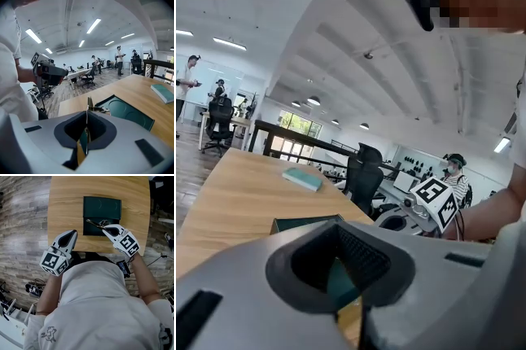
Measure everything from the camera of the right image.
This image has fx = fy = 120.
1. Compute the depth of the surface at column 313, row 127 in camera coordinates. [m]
It's about 6.10 m away.
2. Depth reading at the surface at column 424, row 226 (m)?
Close to 0.21 m.
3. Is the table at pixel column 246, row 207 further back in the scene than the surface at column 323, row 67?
no
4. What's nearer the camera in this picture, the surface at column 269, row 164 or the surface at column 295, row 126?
the surface at column 269, row 164
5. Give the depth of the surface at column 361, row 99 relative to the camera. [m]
Somewhere near 5.31 m.
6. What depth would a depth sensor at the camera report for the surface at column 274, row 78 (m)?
Roughly 2.37 m.
